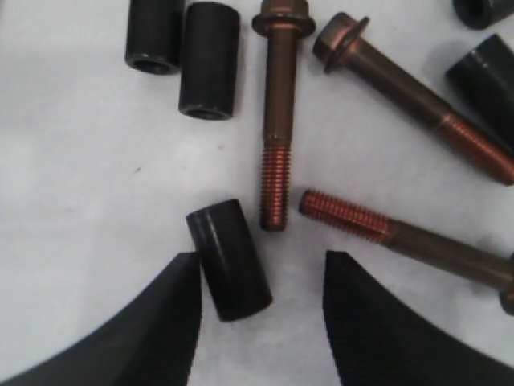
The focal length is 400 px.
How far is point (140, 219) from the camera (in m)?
0.141
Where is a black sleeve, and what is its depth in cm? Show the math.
Position in the image: (229, 260)
Edges: (211, 206), (249, 316)
Size in the image = sqrt((249 - 211)**2 + (316 - 206)**2) = 116 px
Real size ~ 3.4 cm
Distance from the camera = focal length * real size / size in the image = 400 * 3.4 / 116 = 11.7 cm
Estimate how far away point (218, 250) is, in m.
0.120
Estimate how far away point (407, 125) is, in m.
0.137
